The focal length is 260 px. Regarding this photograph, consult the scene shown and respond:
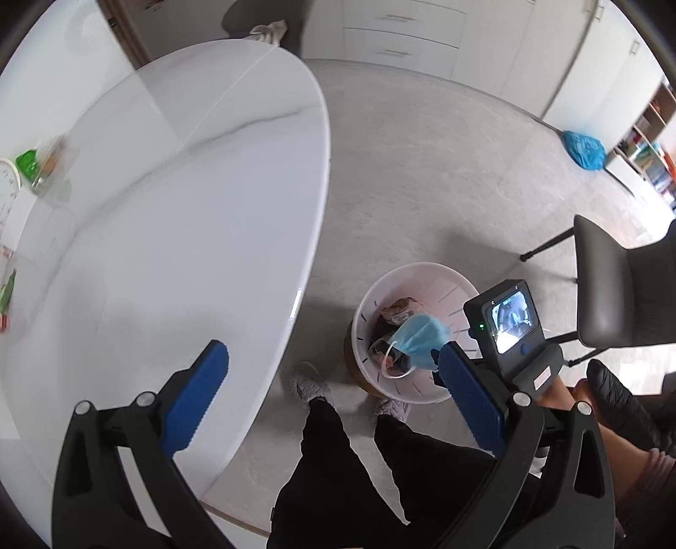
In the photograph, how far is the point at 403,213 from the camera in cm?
106.9

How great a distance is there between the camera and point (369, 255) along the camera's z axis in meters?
1.022

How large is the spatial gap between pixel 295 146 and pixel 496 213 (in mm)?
1149

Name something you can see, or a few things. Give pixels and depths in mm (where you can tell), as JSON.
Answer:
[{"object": "blue bag", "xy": [585, 149]}, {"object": "mask", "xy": [418, 337]}, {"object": "clock", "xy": [6, 186]}, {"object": "grey floor", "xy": [422, 177], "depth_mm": 1123}, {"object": "white tabletop", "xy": [177, 219], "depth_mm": 252}]

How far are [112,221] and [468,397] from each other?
0.424 meters

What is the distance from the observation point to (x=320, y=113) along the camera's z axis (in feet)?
0.938

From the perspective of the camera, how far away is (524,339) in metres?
0.199

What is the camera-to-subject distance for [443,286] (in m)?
0.484

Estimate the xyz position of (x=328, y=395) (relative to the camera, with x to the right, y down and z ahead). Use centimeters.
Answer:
(-1.8, 42.2, 85.2)

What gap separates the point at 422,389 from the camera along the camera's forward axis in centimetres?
45.0

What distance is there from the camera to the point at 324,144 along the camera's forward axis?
26.8cm

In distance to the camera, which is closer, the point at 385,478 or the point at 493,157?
the point at 385,478

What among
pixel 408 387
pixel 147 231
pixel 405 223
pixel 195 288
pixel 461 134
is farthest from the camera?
pixel 461 134

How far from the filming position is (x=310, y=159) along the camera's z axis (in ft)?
0.859

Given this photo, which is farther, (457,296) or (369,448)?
(369,448)

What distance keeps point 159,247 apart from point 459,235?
108.8cm

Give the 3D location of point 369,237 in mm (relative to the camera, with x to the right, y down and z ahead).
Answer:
(149, -152, 1044)

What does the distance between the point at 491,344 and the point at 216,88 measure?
537 mm
